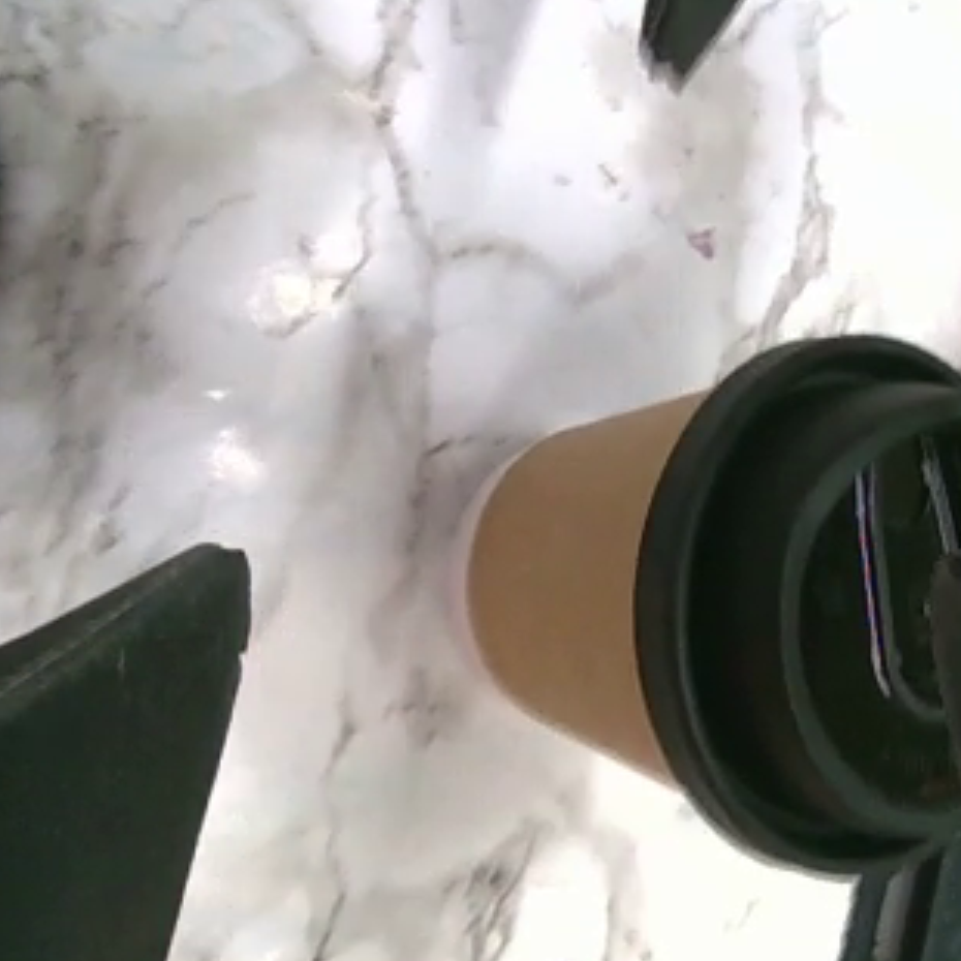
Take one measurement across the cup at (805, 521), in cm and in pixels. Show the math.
Physical size ≈ 8.3 cm
Opposite edges: (648, 773), (914, 347)
Apparent size = sqrt((914 - 648)^2 + (773 - 347)^2) = 502 px
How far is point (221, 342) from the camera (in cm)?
22.9
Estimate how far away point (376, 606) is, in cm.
24.6
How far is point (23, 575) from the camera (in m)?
0.207
